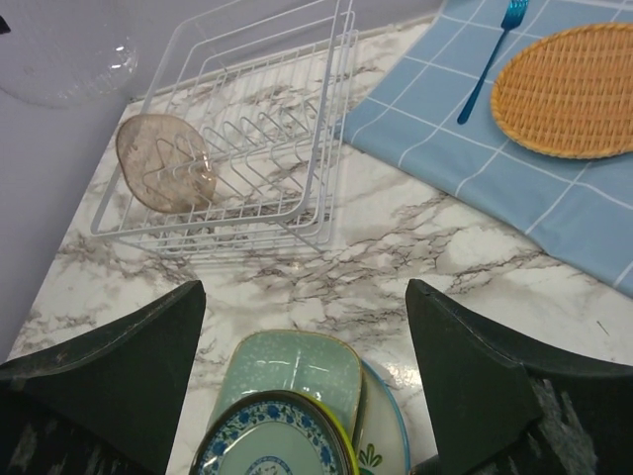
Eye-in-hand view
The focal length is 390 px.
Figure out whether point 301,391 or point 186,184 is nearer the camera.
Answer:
Point 301,391
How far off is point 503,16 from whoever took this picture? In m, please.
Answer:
0.508 m
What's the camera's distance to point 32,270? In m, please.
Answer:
0.698 m
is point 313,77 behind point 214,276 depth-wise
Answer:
Yes
